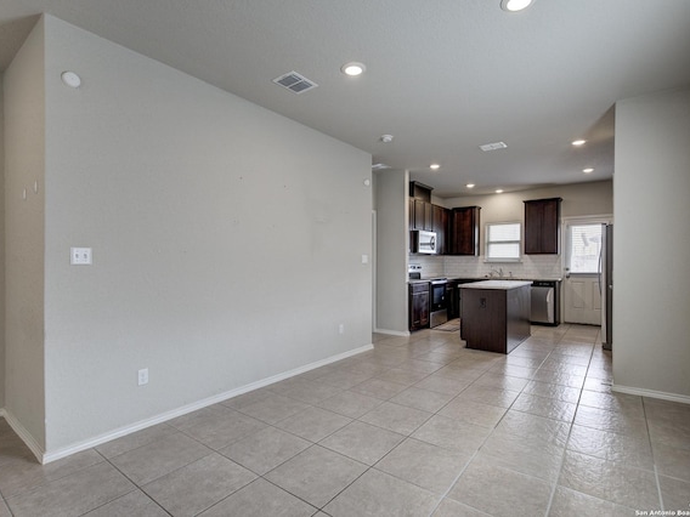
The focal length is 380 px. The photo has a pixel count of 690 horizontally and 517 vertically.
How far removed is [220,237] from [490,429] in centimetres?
279

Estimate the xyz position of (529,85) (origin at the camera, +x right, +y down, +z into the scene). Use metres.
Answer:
(1.65, -1.55, 3.32)

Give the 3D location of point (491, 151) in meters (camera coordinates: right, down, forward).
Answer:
(2.09, -1.54, 5.32)

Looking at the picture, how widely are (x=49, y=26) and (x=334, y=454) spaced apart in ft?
11.1

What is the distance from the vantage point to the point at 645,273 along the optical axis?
3488mm

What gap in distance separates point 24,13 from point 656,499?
15.6ft

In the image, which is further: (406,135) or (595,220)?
(595,220)

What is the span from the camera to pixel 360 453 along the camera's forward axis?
2.51m

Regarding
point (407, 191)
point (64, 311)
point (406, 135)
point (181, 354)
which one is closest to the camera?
point (64, 311)

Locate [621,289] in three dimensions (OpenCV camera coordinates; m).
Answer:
(2.69, 0.30, 3.60)

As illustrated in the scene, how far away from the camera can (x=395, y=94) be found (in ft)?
11.6

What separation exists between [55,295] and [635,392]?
4.92m

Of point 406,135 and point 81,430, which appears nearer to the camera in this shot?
point 81,430

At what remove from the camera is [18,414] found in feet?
9.61

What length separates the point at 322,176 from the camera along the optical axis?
468cm

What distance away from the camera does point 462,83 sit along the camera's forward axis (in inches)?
130

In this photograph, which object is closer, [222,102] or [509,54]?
[509,54]

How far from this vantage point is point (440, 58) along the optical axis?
9.55 feet

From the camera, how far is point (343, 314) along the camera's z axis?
16.4ft

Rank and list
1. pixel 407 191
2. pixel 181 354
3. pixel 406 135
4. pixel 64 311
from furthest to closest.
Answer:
1. pixel 407 191
2. pixel 406 135
3. pixel 181 354
4. pixel 64 311

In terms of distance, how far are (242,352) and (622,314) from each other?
3717mm

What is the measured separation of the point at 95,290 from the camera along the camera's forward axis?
106 inches

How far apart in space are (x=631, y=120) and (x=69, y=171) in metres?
4.77
